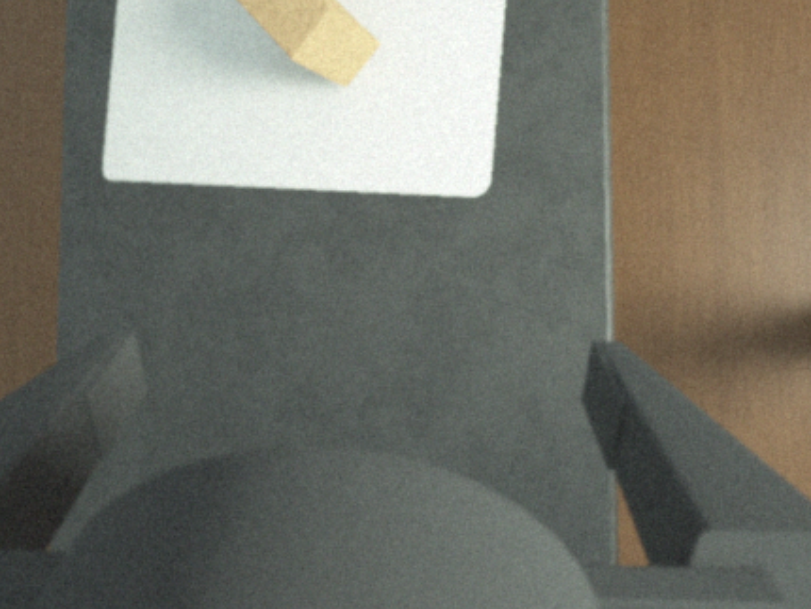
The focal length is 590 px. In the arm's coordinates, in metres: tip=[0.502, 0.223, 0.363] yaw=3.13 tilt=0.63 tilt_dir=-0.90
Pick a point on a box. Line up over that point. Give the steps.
Box: pixel (302, 16)
Spot straight below the gripper: (564, 298)
Offset right in the picture: about -0.157 m
Offset up in the picture: about 0.181 m
Picture right, in the arm's axes = (cos(yaw), sin(yaw)) = (cos(3.13), sin(3.13)) = (-1.000, 0.012)
Picture up, in the arm's axes = (-sin(yaw), cos(yaw)) = (-0.012, -1.000)
Move = offset right * picture right + offset up * picture up = -0.157 * (-1.000, 0.012) + 0.181 * (-0.012, -1.000) = (0.155, -0.183) m
Goal = tip + move = (0.502, 0.223) + (0.155, -0.183) = (0.657, 0.040) m
Length of the move = sqrt(0.155^2 + (-0.183)^2) = 0.240 m
Lined up already (within 0.02 m)? 0.240 >= 0.02, so no
